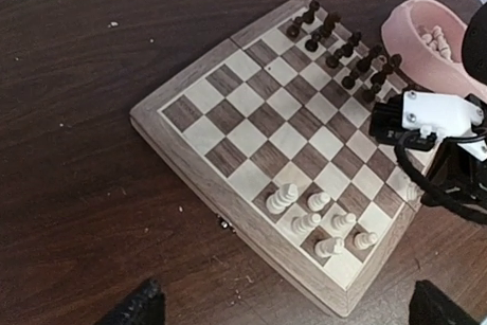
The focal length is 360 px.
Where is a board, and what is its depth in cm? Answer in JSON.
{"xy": [257, 118], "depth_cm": 36.3}
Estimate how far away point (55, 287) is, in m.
0.250
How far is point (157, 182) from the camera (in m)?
0.326
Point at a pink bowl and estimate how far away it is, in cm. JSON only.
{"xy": [450, 74], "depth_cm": 47.3}
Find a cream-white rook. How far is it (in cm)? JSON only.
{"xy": [286, 196], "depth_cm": 29.1}
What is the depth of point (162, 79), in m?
0.377
